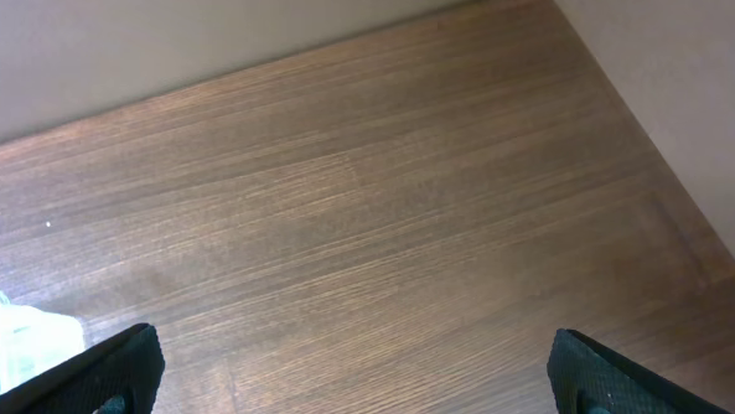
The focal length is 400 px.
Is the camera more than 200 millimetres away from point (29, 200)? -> yes
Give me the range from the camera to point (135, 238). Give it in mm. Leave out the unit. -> 375
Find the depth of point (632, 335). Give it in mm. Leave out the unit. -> 374
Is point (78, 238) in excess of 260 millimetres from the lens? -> yes
